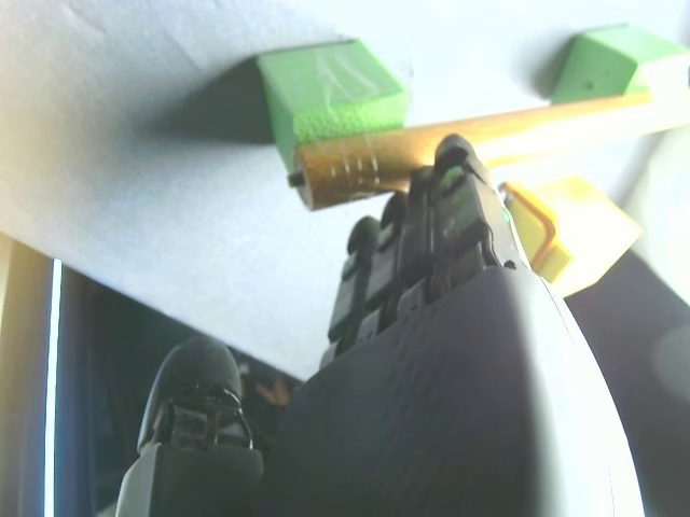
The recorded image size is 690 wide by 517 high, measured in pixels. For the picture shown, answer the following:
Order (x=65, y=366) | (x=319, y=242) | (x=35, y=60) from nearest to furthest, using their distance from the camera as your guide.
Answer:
(x=35, y=60) < (x=319, y=242) < (x=65, y=366)

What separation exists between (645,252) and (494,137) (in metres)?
0.533

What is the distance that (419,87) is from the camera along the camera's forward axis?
0.817ft

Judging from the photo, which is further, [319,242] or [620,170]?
[620,170]

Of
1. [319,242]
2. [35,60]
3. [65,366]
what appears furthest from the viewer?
[65,366]

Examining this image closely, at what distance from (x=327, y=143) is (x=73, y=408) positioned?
1.679 feet

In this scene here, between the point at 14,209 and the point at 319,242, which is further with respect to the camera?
the point at 319,242

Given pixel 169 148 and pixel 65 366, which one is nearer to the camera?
pixel 169 148

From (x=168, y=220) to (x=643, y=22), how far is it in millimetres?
409

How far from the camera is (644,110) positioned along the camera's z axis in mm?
237

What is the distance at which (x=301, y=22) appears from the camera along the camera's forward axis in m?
0.186

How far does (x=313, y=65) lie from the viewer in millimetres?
183

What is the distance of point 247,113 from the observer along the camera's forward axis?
21.2 cm

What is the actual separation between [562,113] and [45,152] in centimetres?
28.8

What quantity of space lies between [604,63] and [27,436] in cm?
63.8

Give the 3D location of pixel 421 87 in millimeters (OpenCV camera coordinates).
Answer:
(36, -132, 249)

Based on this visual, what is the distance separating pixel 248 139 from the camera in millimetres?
225

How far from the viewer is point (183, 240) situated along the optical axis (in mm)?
266

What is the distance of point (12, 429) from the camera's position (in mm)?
354

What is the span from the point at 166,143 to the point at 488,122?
184 mm

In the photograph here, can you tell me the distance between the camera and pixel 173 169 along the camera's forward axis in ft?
0.721

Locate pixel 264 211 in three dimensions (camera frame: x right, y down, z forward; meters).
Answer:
(-0.081, -0.049, 0.276)

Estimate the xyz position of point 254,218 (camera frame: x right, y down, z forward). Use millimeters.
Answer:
(-89, -45, 277)
